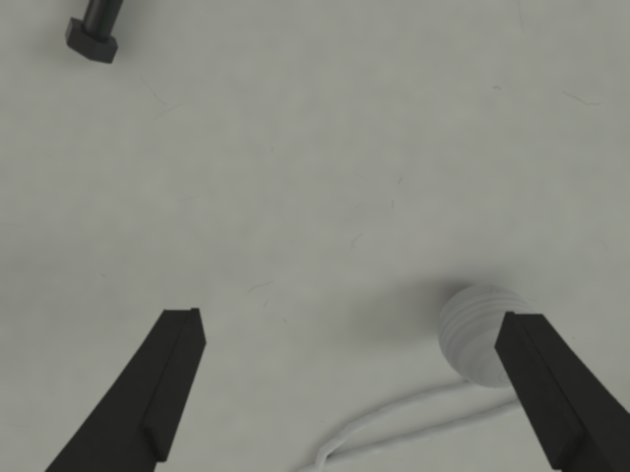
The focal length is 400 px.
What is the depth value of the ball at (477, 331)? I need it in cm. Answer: 15.1cm
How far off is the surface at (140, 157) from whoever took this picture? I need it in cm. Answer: 14.6cm
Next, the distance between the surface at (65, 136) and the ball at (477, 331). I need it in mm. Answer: 168mm
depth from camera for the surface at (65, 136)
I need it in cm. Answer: 14.1cm
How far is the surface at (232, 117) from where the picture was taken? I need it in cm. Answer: 13.9cm
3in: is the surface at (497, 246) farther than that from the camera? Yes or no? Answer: yes
